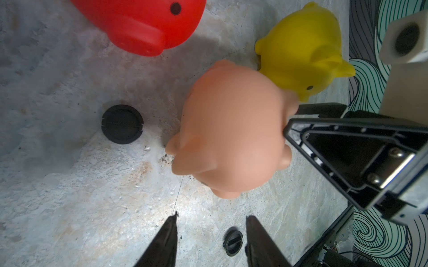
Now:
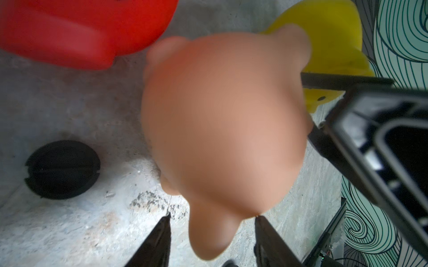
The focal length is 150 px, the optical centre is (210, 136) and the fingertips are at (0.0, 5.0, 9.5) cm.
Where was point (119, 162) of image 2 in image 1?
[154, 126]
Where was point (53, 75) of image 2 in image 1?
[119, 63]
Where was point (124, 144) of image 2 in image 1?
[158, 114]
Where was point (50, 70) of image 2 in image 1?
[117, 59]
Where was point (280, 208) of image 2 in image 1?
[281, 192]
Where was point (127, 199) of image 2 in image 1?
[158, 155]
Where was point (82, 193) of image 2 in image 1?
[130, 143]
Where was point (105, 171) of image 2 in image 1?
[145, 131]
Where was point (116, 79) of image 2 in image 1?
[155, 67]
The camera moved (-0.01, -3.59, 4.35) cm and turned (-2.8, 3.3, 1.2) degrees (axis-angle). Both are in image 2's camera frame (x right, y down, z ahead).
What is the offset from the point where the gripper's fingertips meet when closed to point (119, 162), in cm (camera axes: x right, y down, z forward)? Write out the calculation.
Match in image 1: (154, 126)
Lens distortion: small
Without the rotation = (154, 126) rotated by (2.8, -3.3, -1.2) degrees = (143, 120)
Shift in y = 120 - 162 = -42 px
Pixels from centre = 120 - 136 = -16 px
Depth = (focal length * move down - pixels from centre * move ahead) / shift = (150 * (-3.59) - (-16) * 4.35) / (-42) = (-538.5 - (-69.6)) / (-42) = -468.9 / (-42) = 11.2 cm
Right of the camera = (x - centre x) * depth / focal length = (119 - 210) * 11.2 / 150 = -6.8 cm
Down from the camera = (y - centre y) * depth / focal length = (162 - 136) * 11.2 / 150 = 1.9 cm
From the fingertips = (right, down, depth) - fingertips = (-6.8, 1.9, 11.2) - (0.0, 5.0, 9.5) = (-6.8, -3.1, 1.7) cm
Between the fingers? no
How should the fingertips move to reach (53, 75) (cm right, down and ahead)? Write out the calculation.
Match in image 1: (119, 63)
Lens distortion: small
Without the rotation = (119, 63) rotated by (2.8, -3.3, -1.2) degrees = (102, 53)
Shift in x = 102 - 53 = 49 px
Pixels from centre = 102 - 210 = -108 px
Depth = (focal length * move right - pixels from centre * move ahead) / shift = (150 * (-0.01) - (-108) * 4.35) / 49 = (-1.5 - (-469.8)) / 49 = 468.3 / 49 = 9.6 cm
Right of the camera ≈ -10.1 cm
Down from the camera ≈ -3.7 cm
From the fingertips = (right, down, depth) - fingertips = (-10.1, -3.7, 9.6) - (0.0, 5.0, 9.5) = (-10.1, -8.7, 0.1) cm
Between the fingers? no
